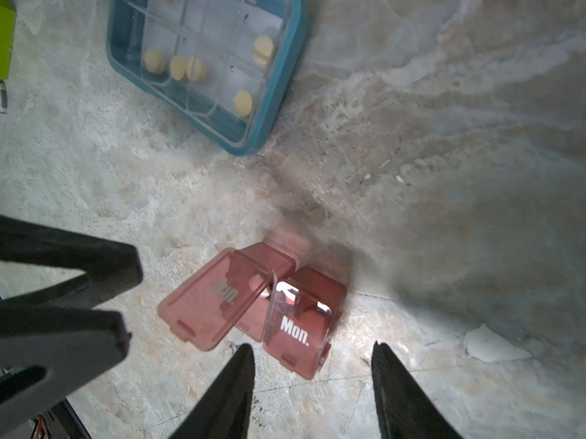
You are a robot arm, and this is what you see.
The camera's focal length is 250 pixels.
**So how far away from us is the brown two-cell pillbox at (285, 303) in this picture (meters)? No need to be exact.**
around 0.11 m

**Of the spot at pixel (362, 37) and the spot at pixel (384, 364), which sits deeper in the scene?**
the spot at pixel (362, 37)

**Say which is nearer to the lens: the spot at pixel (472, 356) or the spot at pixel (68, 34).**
the spot at pixel (472, 356)

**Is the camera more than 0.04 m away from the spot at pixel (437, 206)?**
yes

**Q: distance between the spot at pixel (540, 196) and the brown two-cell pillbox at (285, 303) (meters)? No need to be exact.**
around 0.10 m

